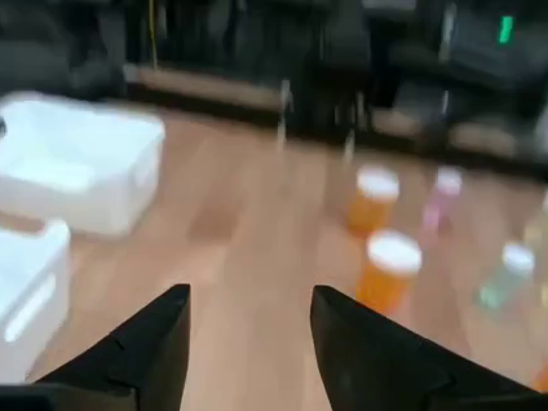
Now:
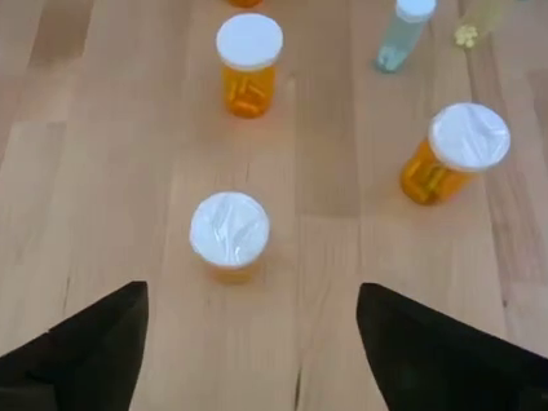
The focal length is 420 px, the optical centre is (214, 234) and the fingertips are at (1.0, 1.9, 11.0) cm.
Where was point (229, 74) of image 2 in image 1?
[370, 277]
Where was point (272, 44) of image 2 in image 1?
[414, 261]
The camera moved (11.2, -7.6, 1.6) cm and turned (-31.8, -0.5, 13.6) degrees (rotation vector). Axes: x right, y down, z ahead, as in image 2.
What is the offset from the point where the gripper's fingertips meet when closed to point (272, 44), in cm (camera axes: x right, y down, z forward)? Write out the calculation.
Match in image 1: (414, 261)
Lens distortion: small
Corrected for the turn = (414, 261) rotated by (31.8, 0.5, -13.6) degrees = (423, -50)
Disparity in x = 423 - 272 = 151 px
Pixels from centre = 423 - 214 = 209 px
Depth = (focal length * move right - pixels from centre * move ahead) / disparity = (420 * 11.2 - 209 * 1.6) / 151 = (4704 - 334.4) / 151 = 4369.6 / 151 = 28.9 cm
Right of the camera = (x - centre x) * depth / focal length = (272 - 214) * 28.9 / 420 = 4.0 cm
Down from the camera = (y - centre y) * depth / focal length = (44 - 234) * 28.9 / 420 = -13.1 cm
From the fingertips = (right, down, depth) - fingertips = (4.0, -13.1, 28.9) - (1.0, 1.9, 11.0) = (3.0, -15.0, 17.9) cm
If I closed now, would that point be between the fingertips? no
